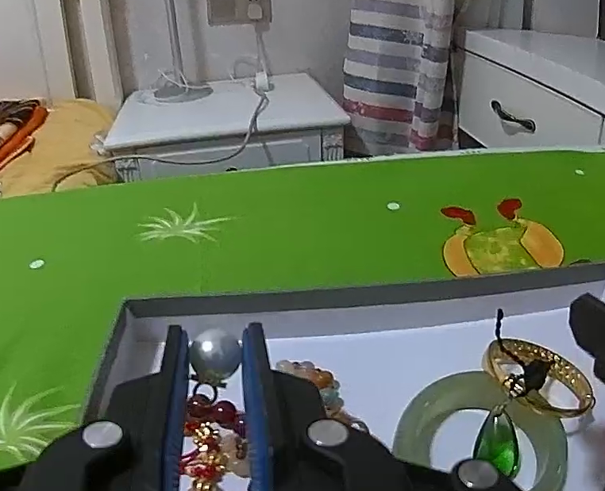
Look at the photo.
Input: Is pixel column 56, row 100 or pixel column 245, row 153 the nearer one?
Output: pixel column 245, row 153
Input: For pixel column 58, row 311 and the green cartoon-print tablecloth at column 57, row 256, which is farther from the camera?
Output: the green cartoon-print tablecloth at column 57, row 256
Input: Say the depth of the green teardrop pendant. Round it.
Output: 7 inches
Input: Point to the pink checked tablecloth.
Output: no pink checked tablecloth in view
